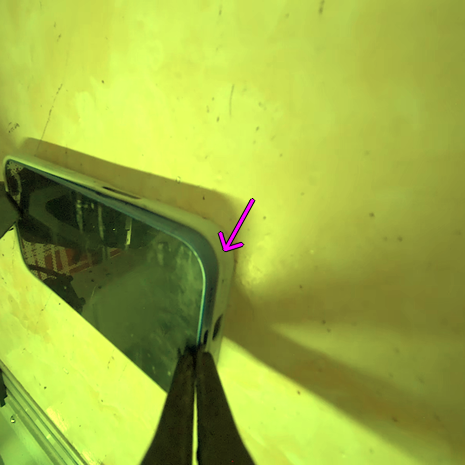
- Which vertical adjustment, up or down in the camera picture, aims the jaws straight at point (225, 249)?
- Up.
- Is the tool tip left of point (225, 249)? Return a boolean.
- True
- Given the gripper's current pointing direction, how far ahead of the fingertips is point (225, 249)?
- About 1.5 cm.
